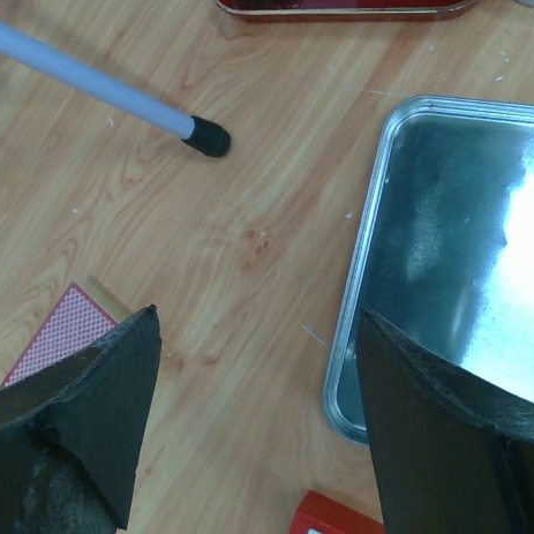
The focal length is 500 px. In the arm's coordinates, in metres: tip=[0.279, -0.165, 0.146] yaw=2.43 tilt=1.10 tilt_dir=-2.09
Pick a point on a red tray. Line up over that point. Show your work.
Red tray: at (345, 8)
Going straight down, the gripper lands at: (338, 334)
Error right in the picture ≈ 0.010 m
Error up in the picture ≈ 0.183 m
Picture right, in the arm's axes = (cos(yaw), sin(yaw)) = (cos(2.43), sin(2.43)) = (-0.757, 0.653)
Picture up, in the arm's axes = (-sin(yaw), cos(yaw)) = (-0.653, -0.757)
Move = error right × picture right + error up × picture up = 0.010 × (-0.757, 0.653) + 0.183 × (-0.653, -0.757) = (-0.127, -0.132) m
Target = tip + move = (0.279, -0.165) + (-0.127, -0.132) = (0.152, -0.297) m
Distance to move = √((-0.127)² + (-0.132)²) = 0.183 m
Lined up before the move (within 0.02 m)? 0.183 ≥ 0.02, so no
